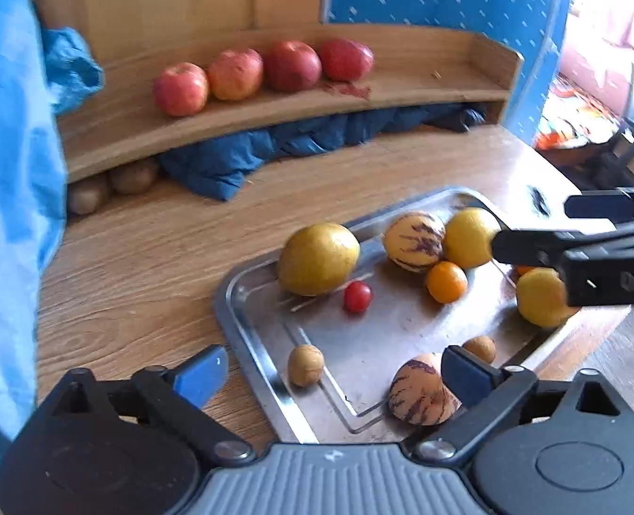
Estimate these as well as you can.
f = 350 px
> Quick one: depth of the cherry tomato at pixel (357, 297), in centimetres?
I'd estimate 28 cm.
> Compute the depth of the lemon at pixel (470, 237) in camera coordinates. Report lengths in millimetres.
The lemon at pixel (470, 237) sits about 288 mm away.
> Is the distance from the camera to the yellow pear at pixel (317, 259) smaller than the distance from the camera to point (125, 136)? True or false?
true
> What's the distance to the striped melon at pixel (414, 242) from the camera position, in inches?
I'd say 11 in.
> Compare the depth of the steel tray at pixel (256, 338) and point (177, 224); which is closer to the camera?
The steel tray at pixel (256, 338).
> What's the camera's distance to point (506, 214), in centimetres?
37 cm from the camera.
